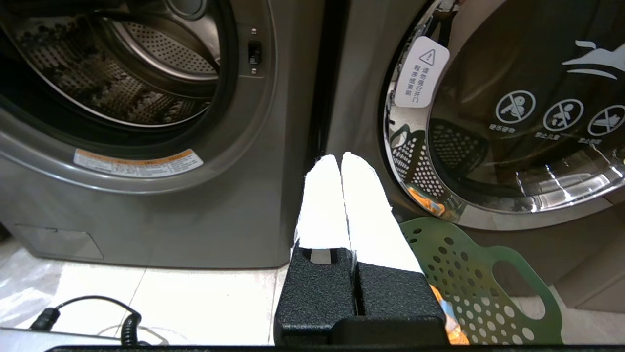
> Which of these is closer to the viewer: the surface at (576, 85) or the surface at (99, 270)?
The surface at (576, 85).
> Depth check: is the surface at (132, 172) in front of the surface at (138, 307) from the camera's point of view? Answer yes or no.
Yes.
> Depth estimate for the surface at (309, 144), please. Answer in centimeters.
Around 58.1 cm.
